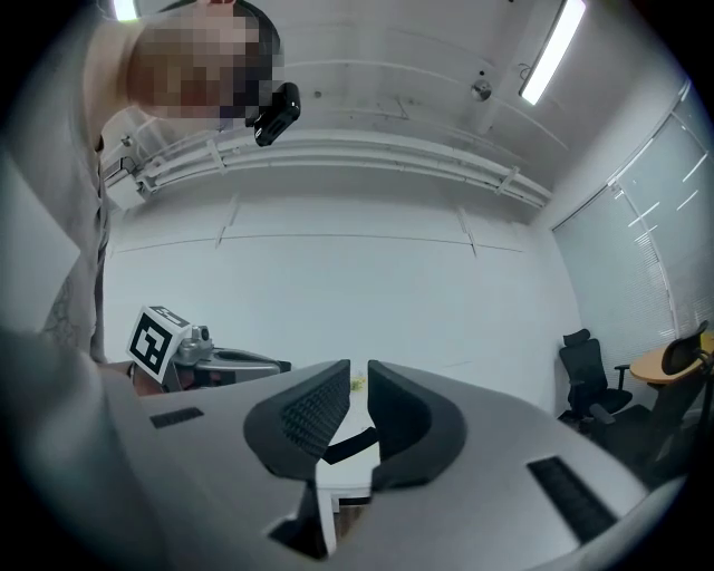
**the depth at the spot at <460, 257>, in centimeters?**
About 137.4 centimeters

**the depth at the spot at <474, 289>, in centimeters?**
About 127.8 centimeters

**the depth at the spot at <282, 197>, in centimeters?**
About 141.9 centimeters

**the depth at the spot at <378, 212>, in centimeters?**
About 144.3 centimeters

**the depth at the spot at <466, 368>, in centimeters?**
About 105.5 centimeters

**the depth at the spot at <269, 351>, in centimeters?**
About 98.8 centimeters

